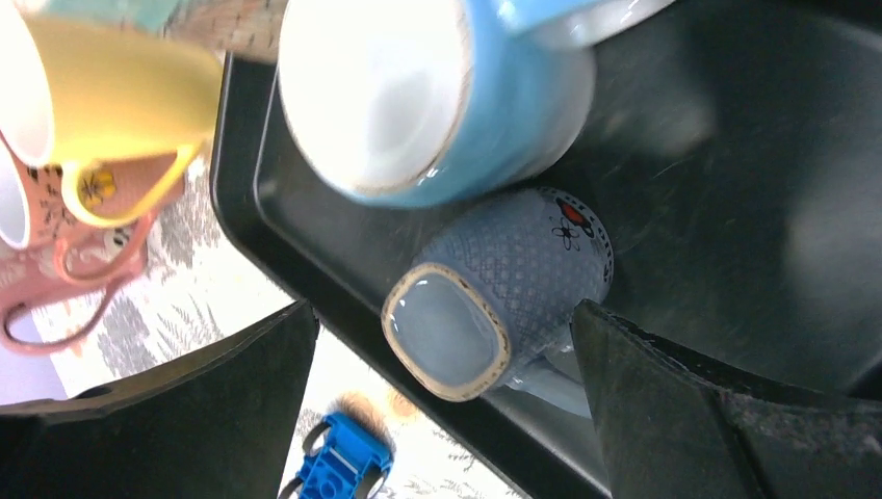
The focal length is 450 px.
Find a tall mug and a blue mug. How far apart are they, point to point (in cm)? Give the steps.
Tall mug: at (111, 90), depth ≈ 23.1 cm
Blue mug: at (482, 300), depth ≈ 14.2 cm
Gap in the image plane ≈ 21.0 cm
Depth gap = 23.1 - 14.2 = 8.9 cm
Straight-line distance = √(gap in the image plane² + depth gap²) = √(21.0² + 8.9²) = 22.8 cm
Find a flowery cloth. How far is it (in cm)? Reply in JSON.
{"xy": [203, 295], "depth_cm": 38.1}
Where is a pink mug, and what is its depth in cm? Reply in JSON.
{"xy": [34, 286], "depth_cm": 34.0}
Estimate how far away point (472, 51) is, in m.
0.110
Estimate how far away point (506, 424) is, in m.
0.242
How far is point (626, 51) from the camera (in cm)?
17.1
